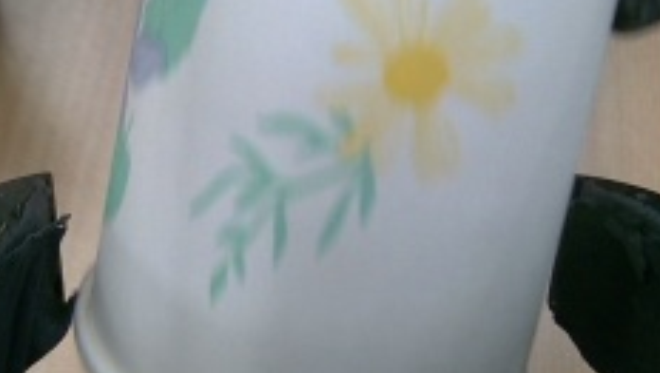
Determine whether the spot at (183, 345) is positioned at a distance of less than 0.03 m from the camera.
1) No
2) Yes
1
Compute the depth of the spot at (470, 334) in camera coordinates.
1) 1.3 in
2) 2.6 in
2
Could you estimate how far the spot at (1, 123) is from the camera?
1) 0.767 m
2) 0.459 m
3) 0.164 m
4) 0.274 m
3
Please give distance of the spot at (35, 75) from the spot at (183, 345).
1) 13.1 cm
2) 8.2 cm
1
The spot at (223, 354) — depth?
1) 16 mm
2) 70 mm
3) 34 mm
2
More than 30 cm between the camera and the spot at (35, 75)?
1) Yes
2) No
2
